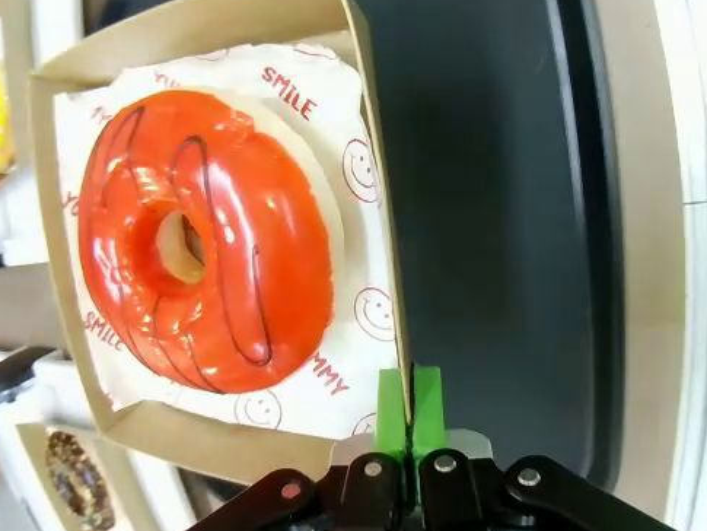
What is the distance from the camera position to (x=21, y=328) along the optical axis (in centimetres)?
40.1

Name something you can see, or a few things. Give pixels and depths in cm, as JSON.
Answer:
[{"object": "black tray", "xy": [515, 150], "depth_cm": 21.2}]

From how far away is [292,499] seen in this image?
0.094 meters

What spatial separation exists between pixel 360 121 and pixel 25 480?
56.5 cm

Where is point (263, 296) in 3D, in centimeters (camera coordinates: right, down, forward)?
(-2.3, 0.8, 13.1)

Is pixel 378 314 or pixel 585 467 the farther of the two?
pixel 585 467

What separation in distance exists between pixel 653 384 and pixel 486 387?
80 mm

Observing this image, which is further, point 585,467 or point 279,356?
point 585,467

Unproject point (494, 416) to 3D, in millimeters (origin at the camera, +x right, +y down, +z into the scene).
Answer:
(69, 74, 245)

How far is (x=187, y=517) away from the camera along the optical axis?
12.91 inches

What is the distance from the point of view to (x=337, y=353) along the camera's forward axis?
5.93 inches

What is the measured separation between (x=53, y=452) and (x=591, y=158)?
435 millimetres

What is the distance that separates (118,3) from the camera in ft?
0.869

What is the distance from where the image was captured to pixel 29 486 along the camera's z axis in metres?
0.469

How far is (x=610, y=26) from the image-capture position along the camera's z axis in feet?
0.594

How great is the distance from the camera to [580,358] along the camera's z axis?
22.2 cm

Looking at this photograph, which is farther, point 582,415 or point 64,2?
point 64,2

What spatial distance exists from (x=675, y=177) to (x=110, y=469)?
407mm
